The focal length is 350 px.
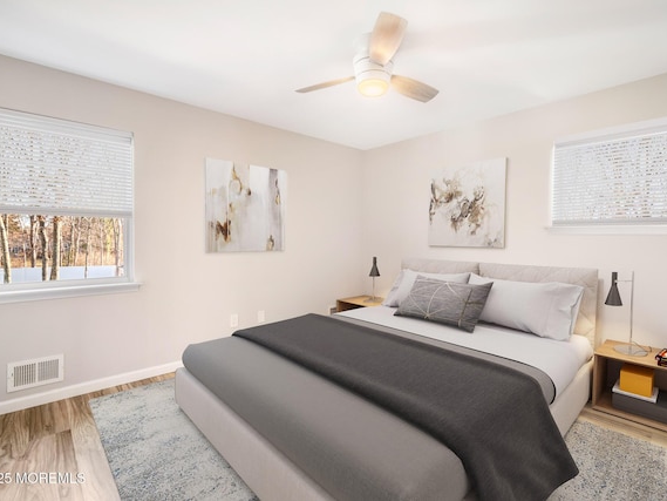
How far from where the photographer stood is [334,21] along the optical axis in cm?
196

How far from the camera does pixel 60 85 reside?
2.65m

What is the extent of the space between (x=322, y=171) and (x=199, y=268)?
185 cm

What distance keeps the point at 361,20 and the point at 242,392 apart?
208 cm

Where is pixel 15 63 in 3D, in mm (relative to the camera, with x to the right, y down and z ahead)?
(-2187, -1285, 2492)

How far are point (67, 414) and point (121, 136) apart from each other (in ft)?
6.93

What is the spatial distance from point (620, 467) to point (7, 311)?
3.94 meters

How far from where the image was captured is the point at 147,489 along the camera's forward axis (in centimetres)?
175

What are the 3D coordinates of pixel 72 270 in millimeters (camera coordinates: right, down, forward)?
(-2056, 156, 2834)

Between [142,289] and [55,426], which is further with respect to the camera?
[142,289]

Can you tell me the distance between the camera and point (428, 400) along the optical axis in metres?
1.49

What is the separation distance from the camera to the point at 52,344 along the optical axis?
8.76ft

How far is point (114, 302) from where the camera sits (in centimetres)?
292

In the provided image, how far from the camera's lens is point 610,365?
2744 millimetres

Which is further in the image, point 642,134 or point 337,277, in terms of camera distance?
point 337,277

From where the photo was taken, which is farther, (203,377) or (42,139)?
(42,139)

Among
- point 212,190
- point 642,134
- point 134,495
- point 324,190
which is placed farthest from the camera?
point 324,190

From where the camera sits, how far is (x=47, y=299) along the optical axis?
2.64 m

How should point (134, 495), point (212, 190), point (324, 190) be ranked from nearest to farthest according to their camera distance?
1. point (134, 495)
2. point (212, 190)
3. point (324, 190)

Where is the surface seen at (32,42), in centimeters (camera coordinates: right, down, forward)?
(-191, -131, 229)

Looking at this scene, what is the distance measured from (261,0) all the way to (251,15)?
5.9 inches

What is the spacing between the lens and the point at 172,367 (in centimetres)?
324

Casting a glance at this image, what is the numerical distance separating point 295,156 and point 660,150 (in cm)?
321
